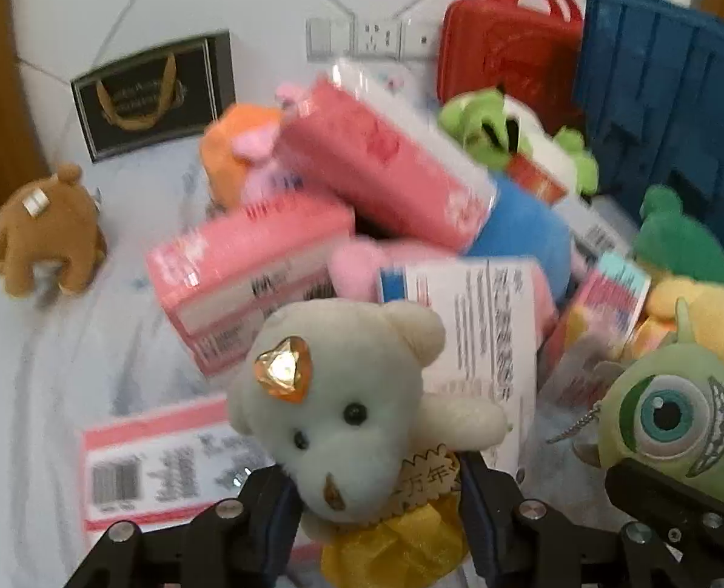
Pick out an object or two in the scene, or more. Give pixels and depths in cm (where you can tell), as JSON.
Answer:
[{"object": "white bear", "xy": [342, 407], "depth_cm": 8.1}, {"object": "table", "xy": [15, 388]}]

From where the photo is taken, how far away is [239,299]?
18.7 centimetres

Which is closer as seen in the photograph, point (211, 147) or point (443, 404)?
point (443, 404)

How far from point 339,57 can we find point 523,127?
44.1cm

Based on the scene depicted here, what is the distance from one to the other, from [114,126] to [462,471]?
2.294 ft

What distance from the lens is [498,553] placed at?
5.9 cm

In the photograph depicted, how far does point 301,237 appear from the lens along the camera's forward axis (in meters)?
0.19

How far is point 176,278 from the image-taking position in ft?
0.55

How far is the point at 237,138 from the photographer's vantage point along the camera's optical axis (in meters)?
0.28

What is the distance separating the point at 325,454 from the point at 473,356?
98mm

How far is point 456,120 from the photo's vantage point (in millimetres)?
352

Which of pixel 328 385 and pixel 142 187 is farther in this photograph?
pixel 142 187

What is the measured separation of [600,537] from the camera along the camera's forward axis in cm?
5.8

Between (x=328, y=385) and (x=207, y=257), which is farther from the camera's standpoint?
(x=207, y=257)

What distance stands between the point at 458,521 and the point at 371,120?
165 mm

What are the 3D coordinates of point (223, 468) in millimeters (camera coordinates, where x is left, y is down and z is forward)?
(57, 69, 132)

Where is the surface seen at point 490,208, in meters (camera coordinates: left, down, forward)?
(-0.070, -0.049, 0.194)

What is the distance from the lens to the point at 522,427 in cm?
15.9
